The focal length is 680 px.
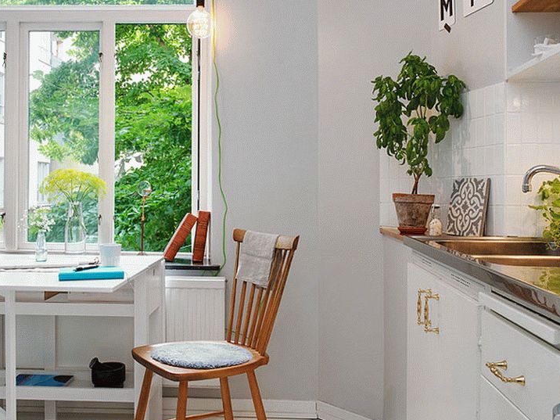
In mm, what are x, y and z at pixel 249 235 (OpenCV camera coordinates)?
(-146, 121, 3197)

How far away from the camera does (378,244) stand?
3.37m

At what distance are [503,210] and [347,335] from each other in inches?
47.8

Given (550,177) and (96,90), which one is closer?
(550,177)

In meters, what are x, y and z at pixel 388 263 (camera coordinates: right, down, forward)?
(0.50, 0.25, 3.21)

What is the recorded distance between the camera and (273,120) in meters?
3.66

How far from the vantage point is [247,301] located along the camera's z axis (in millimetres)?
3582

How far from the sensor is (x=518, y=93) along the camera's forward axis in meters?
2.49

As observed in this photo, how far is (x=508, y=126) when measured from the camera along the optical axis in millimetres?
2495

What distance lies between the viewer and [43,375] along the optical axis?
11.7 feet

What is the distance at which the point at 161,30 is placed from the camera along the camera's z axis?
387 cm

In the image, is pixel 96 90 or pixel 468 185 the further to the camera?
pixel 96 90

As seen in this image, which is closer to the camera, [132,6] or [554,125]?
[554,125]

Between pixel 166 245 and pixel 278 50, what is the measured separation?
125cm

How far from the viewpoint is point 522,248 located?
91.6 inches

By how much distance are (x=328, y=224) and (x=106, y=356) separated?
142 centimetres

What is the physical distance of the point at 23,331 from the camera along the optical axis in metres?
3.69

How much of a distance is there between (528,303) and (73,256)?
2.76 meters

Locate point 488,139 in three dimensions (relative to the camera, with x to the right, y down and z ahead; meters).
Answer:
(0.80, -0.27, 2.64)

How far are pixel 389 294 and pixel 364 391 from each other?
1.76 ft

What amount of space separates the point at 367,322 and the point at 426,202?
788mm
